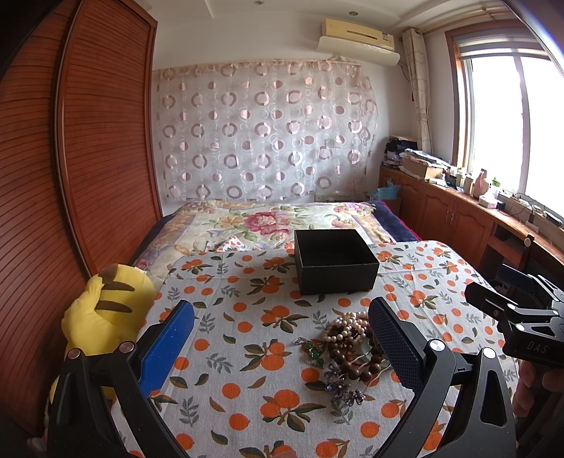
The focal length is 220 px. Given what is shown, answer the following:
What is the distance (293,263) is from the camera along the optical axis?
1.383 ft

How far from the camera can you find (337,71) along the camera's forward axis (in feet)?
5.373

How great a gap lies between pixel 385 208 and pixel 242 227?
0.989 m

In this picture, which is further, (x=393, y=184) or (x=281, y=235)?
(x=393, y=184)

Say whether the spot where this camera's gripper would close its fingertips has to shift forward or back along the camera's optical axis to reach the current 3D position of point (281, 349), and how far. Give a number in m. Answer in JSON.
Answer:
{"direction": "forward", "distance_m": 0.119}

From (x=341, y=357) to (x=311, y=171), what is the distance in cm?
210.5

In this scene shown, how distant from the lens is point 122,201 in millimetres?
821

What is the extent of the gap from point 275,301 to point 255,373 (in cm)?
12.9

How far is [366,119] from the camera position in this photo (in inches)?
74.14

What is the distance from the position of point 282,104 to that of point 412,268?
196.9cm

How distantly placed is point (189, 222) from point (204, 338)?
3.373 feet

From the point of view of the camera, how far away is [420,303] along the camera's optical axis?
30.3 centimetres

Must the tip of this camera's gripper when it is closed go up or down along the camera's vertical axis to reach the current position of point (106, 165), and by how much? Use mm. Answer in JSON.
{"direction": "up", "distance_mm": 353}

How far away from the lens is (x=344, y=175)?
214.1 centimetres

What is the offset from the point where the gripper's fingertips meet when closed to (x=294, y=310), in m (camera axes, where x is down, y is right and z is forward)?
(0.070, 0.019, 0.181)

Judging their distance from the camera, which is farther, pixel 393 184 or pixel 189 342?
pixel 393 184

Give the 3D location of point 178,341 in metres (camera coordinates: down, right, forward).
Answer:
(0.049, -0.050, 0.088)

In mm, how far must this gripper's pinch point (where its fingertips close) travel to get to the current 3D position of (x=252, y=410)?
154

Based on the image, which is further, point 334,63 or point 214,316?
point 334,63

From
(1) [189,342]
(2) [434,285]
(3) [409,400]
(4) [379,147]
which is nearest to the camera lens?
(3) [409,400]

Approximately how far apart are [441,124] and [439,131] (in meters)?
0.092

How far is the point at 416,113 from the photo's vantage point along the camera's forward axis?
5.352ft

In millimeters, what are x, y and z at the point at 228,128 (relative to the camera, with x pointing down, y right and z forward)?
(-1072, -514, 1849)

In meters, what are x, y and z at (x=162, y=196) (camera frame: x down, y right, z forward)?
(-0.472, -1.288, 2.057)

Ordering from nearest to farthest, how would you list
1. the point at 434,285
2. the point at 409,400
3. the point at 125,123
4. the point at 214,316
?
the point at 409,400 → the point at 214,316 → the point at 434,285 → the point at 125,123

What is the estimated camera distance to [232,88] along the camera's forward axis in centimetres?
166.7

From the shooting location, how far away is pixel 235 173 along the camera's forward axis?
2.068 m
